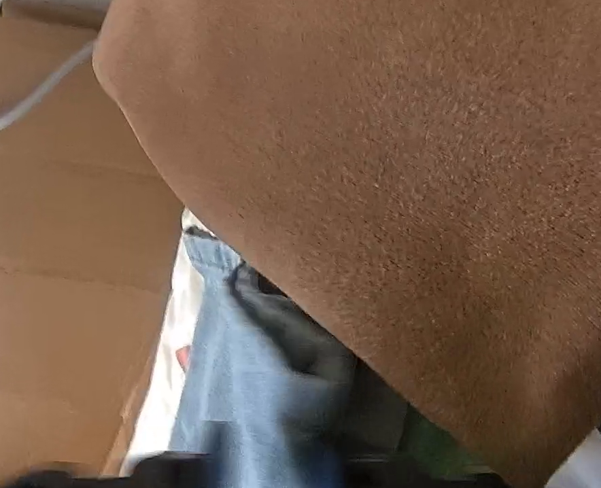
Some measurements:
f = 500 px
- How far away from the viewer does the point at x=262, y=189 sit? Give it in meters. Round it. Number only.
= 0.11
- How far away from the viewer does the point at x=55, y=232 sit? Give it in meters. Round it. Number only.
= 0.39
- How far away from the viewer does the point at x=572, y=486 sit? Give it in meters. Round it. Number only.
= 0.11
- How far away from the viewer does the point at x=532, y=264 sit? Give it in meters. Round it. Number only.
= 0.07
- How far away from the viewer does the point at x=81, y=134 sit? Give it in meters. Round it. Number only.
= 0.34
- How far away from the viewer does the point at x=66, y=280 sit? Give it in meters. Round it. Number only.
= 0.42
